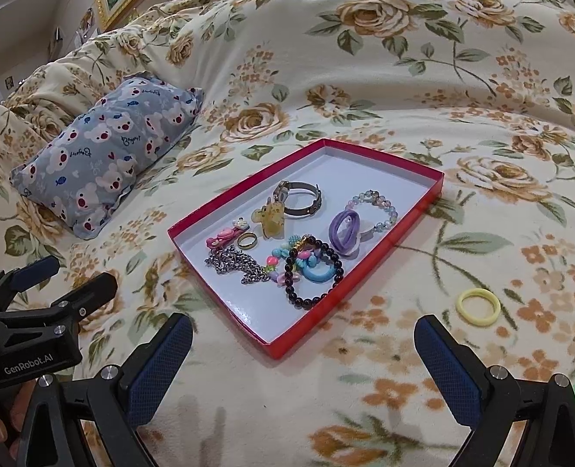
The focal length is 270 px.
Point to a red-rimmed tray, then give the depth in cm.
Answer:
[430, 195], 27.1 cm

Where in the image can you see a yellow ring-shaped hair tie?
(477, 306)

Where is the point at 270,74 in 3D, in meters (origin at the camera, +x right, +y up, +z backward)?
(-0.047, 0.388, -0.568)

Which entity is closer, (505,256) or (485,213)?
(505,256)

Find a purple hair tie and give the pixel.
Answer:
(345,231)

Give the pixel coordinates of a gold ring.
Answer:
(248, 239)

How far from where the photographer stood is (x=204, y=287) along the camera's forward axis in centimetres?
26.6

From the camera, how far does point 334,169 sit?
39.0cm

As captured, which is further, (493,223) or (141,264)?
(141,264)

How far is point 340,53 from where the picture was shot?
48.6 centimetres

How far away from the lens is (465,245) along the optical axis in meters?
0.222

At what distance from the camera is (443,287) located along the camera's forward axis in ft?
0.640

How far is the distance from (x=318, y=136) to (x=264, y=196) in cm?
23.3

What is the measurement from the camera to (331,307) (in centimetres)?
20.4

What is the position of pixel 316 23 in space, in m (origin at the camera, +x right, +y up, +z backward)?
(0.059, 0.482, -0.471)

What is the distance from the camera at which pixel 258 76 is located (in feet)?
1.912

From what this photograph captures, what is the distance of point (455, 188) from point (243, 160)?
39.6 centimetres

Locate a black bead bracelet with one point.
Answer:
(313, 274)

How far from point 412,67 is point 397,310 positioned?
1.669ft

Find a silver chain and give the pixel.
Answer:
(235, 266)

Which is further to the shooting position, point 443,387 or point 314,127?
point 314,127

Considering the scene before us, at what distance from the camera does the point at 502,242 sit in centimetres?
20.6

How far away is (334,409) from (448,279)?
0.145 meters
